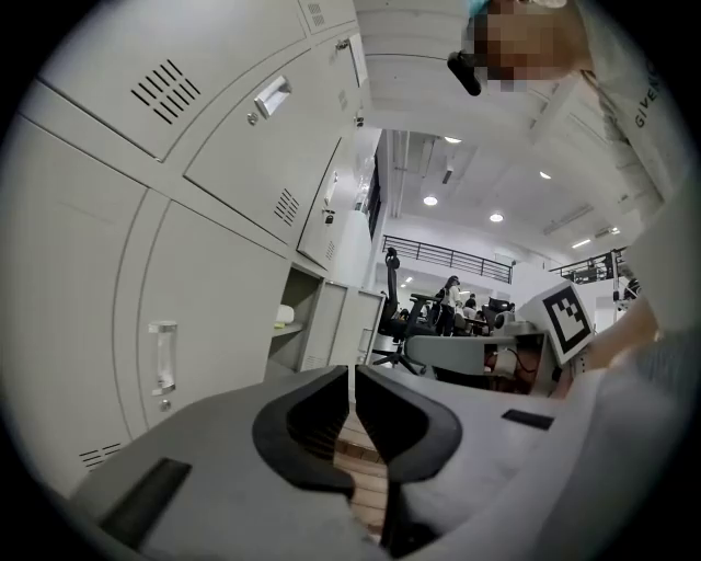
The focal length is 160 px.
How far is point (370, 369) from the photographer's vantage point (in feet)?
0.328

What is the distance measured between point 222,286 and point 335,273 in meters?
0.525

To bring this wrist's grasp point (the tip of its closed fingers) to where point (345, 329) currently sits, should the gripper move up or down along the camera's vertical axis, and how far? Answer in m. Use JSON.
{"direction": "down", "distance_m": 0.140}

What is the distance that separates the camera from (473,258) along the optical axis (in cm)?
579.5

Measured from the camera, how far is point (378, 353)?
5.398 feet

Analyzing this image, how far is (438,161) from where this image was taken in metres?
3.859

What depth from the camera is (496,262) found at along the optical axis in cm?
542.3

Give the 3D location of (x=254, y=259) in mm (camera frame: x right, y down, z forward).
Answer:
(-181, -41, 281)

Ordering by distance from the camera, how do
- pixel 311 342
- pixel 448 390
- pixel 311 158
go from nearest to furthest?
pixel 448 390 → pixel 311 158 → pixel 311 342

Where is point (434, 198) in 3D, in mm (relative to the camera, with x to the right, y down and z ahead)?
(2963, -2956, 5229)

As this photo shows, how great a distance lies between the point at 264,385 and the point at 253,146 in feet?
1.055

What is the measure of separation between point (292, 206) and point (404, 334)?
132.7 centimetres

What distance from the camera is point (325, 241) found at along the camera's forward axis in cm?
54.6

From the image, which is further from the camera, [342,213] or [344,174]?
[342,213]

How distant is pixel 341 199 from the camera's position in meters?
0.595

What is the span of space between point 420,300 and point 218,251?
4.443ft

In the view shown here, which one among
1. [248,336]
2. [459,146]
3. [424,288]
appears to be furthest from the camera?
[424,288]

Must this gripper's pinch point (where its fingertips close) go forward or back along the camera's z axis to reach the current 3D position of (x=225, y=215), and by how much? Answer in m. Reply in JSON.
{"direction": "forward", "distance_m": 0.090}

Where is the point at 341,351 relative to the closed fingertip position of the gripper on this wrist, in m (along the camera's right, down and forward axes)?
(-0.051, 0.232, 0.529)

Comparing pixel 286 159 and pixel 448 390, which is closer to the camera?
pixel 448 390

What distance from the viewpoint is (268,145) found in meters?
0.227

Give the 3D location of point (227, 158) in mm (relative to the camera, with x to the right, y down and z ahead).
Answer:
(-176, -174, 168)

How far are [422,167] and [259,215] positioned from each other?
5.696 m

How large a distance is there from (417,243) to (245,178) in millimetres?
6901

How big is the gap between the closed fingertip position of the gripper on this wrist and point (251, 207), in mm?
285

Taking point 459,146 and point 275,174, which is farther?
point 459,146

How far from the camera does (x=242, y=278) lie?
26.3 centimetres
